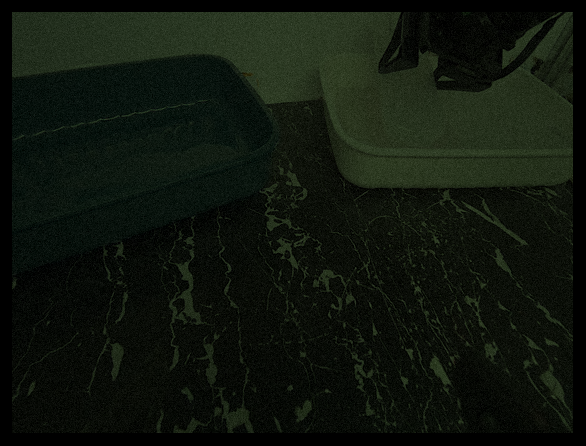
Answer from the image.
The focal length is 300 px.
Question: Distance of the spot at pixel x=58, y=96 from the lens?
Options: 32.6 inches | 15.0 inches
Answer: 15.0 inches

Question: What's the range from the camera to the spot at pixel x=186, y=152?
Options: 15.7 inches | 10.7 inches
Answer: 15.7 inches

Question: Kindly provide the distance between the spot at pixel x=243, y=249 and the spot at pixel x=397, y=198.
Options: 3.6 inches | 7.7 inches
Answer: 7.7 inches

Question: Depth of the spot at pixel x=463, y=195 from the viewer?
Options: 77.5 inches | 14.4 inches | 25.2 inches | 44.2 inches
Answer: 14.4 inches

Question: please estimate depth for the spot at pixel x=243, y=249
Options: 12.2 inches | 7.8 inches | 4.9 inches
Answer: 12.2 inches

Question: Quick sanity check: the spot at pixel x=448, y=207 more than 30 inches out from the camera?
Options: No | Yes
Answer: No

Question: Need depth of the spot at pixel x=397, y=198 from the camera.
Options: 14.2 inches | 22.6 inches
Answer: 14.2 inches

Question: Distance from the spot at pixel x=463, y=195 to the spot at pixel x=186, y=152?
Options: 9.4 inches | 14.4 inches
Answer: 14.4 inches

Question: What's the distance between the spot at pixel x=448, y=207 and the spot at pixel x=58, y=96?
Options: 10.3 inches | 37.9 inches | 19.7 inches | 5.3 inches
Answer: 19.7 inches

